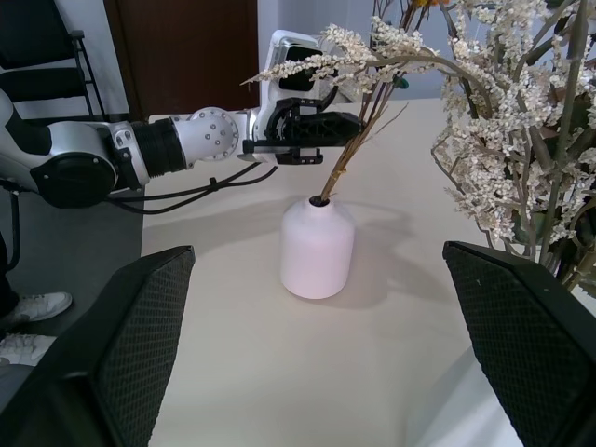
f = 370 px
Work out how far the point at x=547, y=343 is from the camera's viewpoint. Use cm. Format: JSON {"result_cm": 6.3}
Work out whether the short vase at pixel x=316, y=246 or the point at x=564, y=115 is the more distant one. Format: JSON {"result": "short vase at pixel x=316, y=246"}
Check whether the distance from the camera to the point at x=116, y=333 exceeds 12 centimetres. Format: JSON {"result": false}
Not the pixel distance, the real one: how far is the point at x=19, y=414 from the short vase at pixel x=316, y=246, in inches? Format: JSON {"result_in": 11.9}
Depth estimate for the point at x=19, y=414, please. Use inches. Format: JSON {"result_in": 2.0}
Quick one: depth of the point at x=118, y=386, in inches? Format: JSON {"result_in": 2.3}
